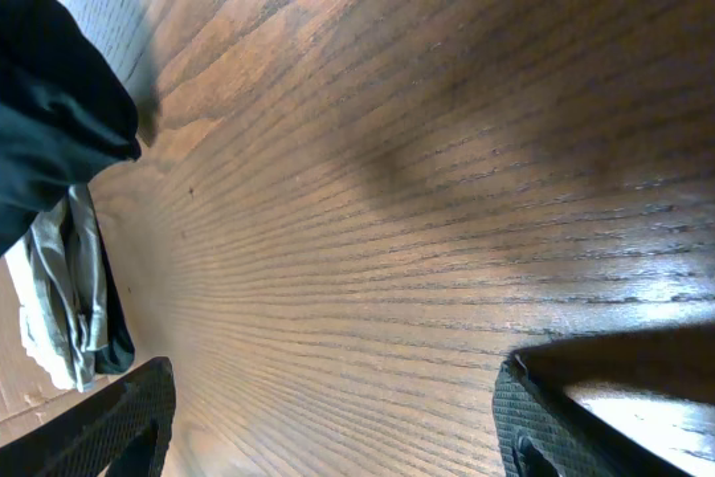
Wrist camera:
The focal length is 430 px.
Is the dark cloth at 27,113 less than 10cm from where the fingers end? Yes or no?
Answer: no
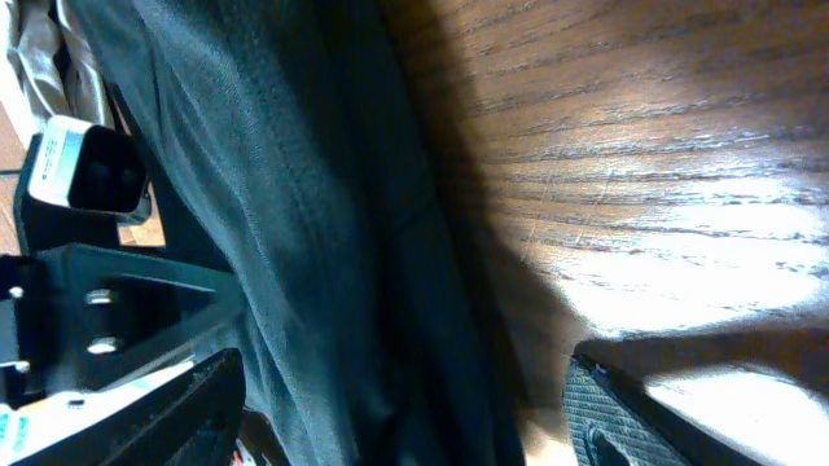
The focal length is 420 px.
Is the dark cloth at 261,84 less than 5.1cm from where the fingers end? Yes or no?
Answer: no
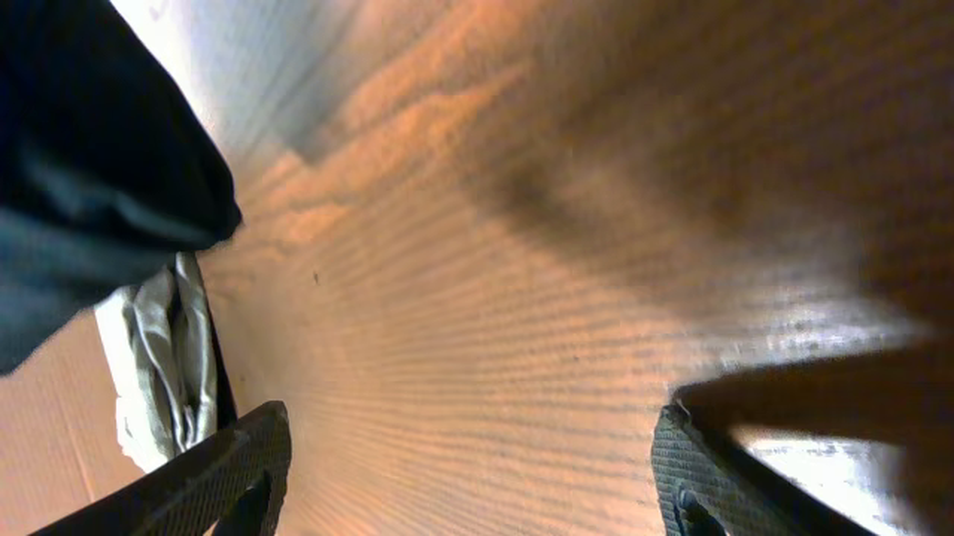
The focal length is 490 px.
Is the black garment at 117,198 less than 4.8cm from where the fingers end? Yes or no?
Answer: no
